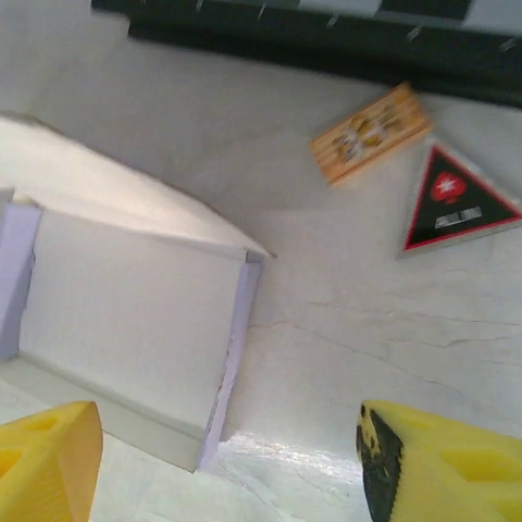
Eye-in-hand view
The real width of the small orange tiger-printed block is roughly 1.1 in.
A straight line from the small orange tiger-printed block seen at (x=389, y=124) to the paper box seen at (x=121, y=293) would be 8.3 in long.
